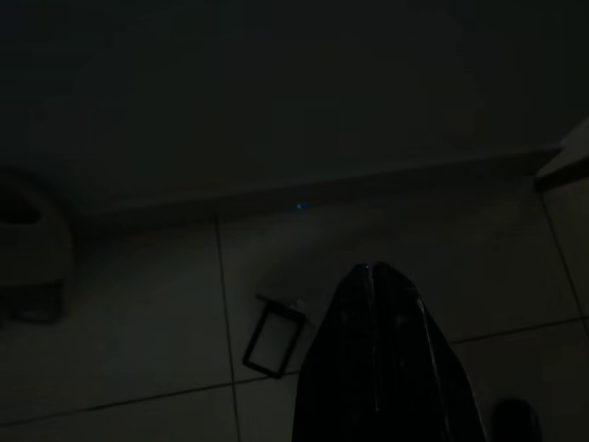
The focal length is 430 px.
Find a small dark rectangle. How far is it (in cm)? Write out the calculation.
Location: (274, 335)
Edge pixels: (256, 370), (284, 304)
Span in pixels = √((284 - 256)² + (370 - 304)²) = 72 px
Actual span ≈ 10.9 cm
Depth = focal length × actual span / span in pixels = 430 × 10.9 / 72 = 65.1 cm
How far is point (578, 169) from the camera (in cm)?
71.7
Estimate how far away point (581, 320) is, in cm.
73.8
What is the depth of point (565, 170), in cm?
74.5
